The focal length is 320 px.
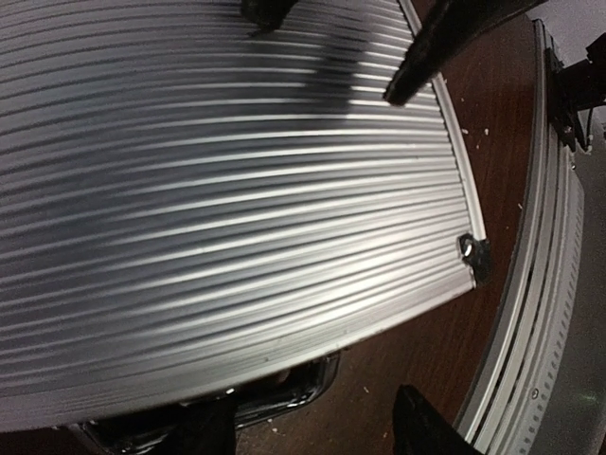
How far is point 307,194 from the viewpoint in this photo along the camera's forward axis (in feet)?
0.244

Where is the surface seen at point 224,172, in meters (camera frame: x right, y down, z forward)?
(-0.019, -0.014, 0.066)

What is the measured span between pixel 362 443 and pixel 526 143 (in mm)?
293

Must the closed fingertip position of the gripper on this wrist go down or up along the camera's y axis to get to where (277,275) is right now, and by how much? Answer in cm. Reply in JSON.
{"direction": "up", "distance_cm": 4.5}

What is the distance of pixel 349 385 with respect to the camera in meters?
0.143

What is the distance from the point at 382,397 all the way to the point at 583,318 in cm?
32.3

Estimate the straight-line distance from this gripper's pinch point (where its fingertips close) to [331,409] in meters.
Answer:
0.054

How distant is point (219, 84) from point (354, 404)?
0.482 ft

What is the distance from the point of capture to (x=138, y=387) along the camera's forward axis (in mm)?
53

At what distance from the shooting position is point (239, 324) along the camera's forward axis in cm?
6.4

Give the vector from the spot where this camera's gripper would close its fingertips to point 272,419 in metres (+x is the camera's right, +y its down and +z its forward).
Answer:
(-0.018, 0.028, 0.032)

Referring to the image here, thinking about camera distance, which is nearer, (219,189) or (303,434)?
(219,189)

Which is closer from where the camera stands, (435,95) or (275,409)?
(435,95)

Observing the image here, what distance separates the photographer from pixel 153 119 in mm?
60

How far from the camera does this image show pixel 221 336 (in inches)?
2.45

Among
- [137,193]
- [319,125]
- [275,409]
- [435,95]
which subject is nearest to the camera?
[137,193]

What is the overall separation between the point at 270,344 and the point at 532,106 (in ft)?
1.228

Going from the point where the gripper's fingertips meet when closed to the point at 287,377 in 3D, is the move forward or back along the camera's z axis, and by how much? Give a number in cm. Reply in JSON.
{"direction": "forward", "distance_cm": 3.6}

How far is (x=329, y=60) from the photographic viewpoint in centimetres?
8.3

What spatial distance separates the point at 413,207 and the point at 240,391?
97 mm

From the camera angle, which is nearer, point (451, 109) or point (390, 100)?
point (390, 100)

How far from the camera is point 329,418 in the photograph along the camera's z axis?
0.136 metres

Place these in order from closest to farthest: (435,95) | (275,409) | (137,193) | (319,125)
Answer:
(137,193)
(319,125)
(435,95)
(275,409)

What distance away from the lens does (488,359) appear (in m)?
0.191

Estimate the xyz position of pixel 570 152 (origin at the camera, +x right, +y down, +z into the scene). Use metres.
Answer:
(0.339, -0.111, 0.312)

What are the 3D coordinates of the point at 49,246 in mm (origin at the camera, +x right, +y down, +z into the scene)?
(-52, 2, 48)
